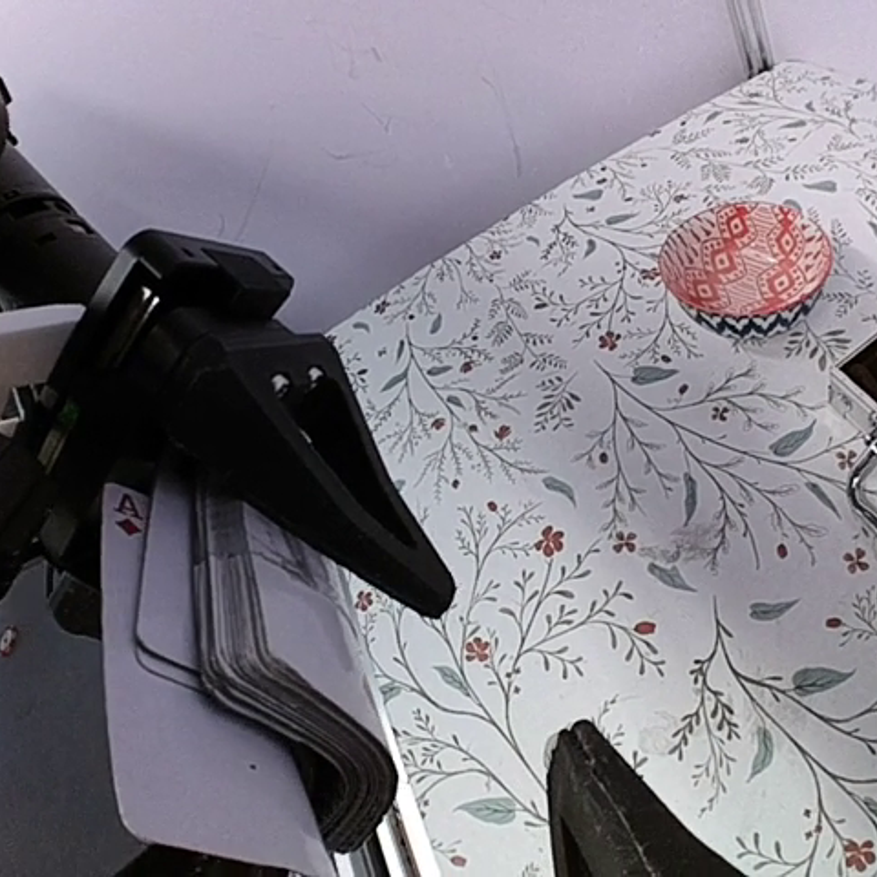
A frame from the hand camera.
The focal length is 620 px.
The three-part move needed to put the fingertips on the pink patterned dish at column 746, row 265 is 24 centimetres right, 3 centimetres up and 34 centimetres forward.
